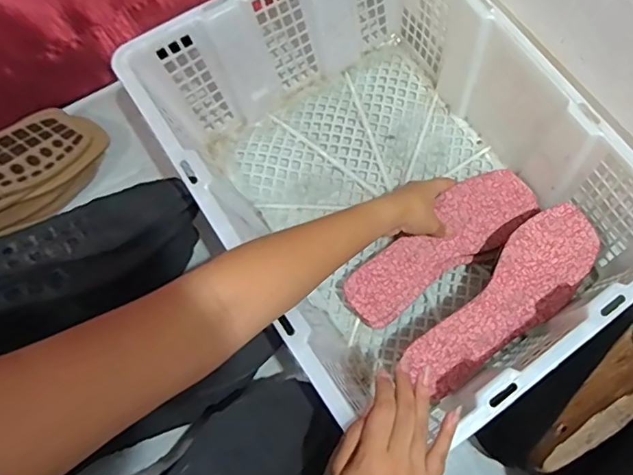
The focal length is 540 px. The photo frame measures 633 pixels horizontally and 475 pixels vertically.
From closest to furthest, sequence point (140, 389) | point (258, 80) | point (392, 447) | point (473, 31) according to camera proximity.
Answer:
point (140, 389) < point (392, 447) < point (473, 31) < point (258, 80)

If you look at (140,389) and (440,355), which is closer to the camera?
(140,389)

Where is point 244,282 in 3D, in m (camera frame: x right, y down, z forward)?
(-0.044, 0.030, 0.390)

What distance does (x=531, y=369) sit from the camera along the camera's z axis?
0.40 meters

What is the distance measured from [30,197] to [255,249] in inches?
14.60

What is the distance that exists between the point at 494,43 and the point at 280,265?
0.33 meters

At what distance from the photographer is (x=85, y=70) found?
874 millimetres

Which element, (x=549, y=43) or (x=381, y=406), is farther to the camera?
(x=549, y=43)

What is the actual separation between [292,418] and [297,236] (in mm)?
186

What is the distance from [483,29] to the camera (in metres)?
0.53

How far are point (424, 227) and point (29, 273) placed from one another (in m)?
0.36

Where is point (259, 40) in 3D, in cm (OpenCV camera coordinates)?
(-5.5, -21.4, 60.4)

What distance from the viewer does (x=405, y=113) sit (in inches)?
26.74

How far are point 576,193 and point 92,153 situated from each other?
55.3 centimetres

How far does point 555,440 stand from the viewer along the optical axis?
0.41 meters

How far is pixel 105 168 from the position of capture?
27.43 inches

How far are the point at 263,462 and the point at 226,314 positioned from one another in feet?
0.66

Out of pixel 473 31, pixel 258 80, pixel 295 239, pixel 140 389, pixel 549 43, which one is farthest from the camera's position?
pixel 258 80

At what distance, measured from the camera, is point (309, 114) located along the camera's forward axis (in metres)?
0.69

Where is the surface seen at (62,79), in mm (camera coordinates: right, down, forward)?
(-352, -230, 869)

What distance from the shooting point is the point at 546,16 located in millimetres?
486

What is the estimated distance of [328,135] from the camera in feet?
2.22

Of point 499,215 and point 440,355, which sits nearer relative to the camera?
point 440,355
